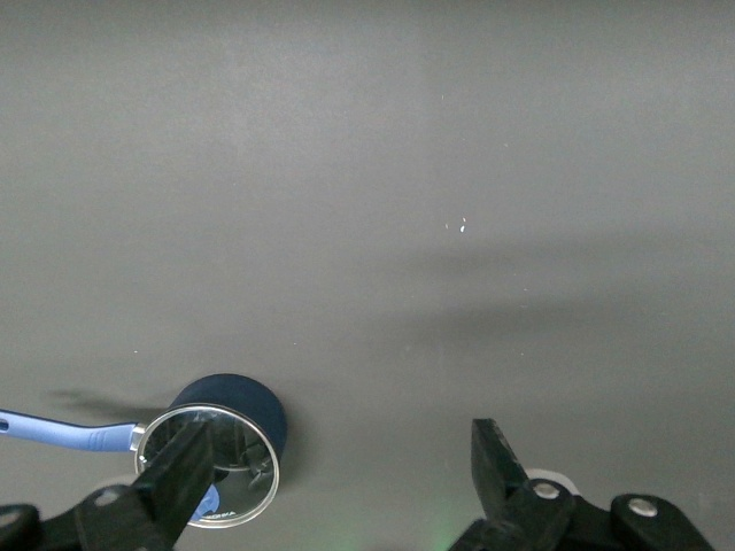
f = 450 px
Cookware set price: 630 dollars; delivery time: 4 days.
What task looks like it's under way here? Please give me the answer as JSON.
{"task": "possibly reaching for or moving a small lidded pot", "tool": "two-fingered gripper", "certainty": "low"}
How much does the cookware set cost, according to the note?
The cookware set costs 630 dollars.
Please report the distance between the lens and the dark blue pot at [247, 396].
~558 millimetres
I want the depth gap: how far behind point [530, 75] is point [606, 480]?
~138 millimetres
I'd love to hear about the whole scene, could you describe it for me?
The view looks down on a mostly empty grey surface with a few tiny white specks and some soft shadows. At the lower left is a dark blue pot with a transparent lid and a light blue handle reaching to the left edge. Two black gripper fingers come in from the bottom, the left one overlapping the lid.
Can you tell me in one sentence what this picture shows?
A black two-fingered gripper is positioned over a plain grey surface, with a small dark blue pot with a light blue handle and a clear lid near one of its fingers.
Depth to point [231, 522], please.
~543 millimetres
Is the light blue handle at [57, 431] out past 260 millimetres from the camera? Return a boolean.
true
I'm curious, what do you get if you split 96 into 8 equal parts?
12 in each part
